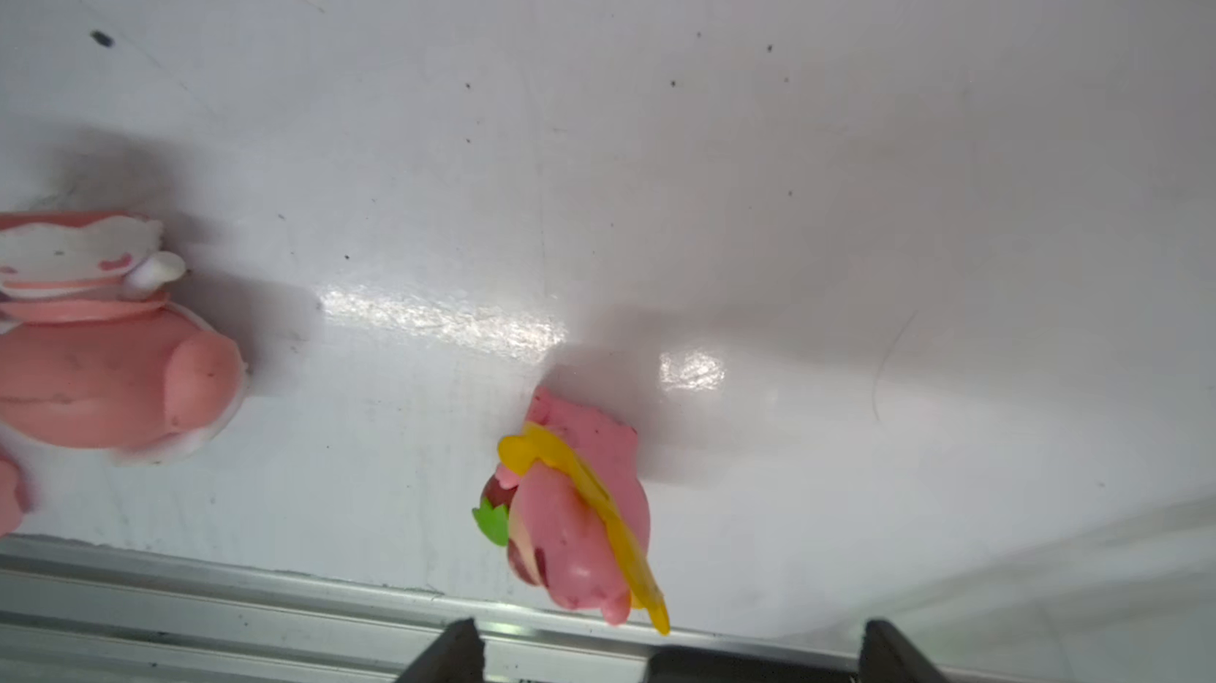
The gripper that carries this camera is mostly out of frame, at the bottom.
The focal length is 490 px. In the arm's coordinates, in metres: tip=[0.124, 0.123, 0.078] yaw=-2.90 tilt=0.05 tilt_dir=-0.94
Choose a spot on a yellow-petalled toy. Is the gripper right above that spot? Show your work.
Yellow-petalled toy: at (583, 513)
Where the gripper would land: (662, 574)
Offset right in the image ~ -0.018 m
Offset up in the image ~ 0.012 m
Image right, in the arm's axes = (cos(yaw), sin(yaw)) = (cos(-2.90), sin(-2.90)) = (-0.971, -0.239)
Image up, in the arm's axes = (-sin(yaw), cos(yaw)) = (0.239, -0.971)
Move = offset right * image right + offset up * image up = -0.018 * (-0.971, -0.239) + 0.012 * (0.239, -0.971) = (0.020, -0.007) m
New position = tip + move = (0.124, 0.123) + (0.020, -0.007) = (0.144, 0.116) m
Distance to move = sqrt(0.020**2 + (-0.007)**2) = 0.021 m
Lined up (within 0.02 m)? 0.021 >= 0.02, so no
